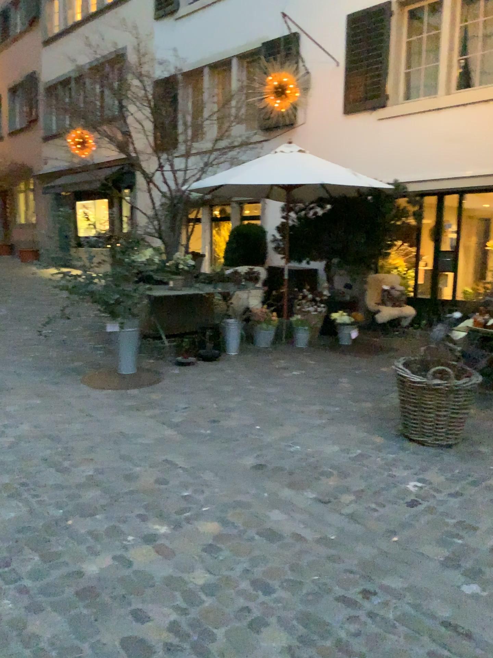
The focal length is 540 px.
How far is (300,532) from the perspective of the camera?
2535mm

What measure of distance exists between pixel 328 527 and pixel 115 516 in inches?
39.8

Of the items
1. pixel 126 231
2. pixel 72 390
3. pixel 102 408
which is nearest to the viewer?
pixel 102 408

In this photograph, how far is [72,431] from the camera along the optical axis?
11.7 ft

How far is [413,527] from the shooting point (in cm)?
265

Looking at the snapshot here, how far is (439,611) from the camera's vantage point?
2.05 meters

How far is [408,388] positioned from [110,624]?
2.49 m

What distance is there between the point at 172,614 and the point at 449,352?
12.0ft

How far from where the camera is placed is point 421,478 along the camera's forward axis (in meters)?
3.21

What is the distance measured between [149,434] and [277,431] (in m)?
0.89

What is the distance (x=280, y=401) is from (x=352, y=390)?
766 millimetres

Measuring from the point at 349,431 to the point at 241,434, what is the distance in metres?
0.78

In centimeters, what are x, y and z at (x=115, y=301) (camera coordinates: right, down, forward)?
(-112, -18, 470)

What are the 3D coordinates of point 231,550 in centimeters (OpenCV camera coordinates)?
(-6, 97, 233)

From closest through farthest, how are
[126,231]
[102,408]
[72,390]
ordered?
[102,408], [72,390], [126,231]

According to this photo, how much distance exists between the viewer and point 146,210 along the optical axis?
479cm

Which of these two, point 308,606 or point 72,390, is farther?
point 72,390

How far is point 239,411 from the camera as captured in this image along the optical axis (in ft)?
13.8

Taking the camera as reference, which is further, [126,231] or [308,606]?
[126,231]

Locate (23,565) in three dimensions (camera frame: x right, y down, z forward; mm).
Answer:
(-876, 959, 2143)

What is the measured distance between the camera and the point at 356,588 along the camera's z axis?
213 centimetres

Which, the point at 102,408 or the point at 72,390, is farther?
the point at 72,390

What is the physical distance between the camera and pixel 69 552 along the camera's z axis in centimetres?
224
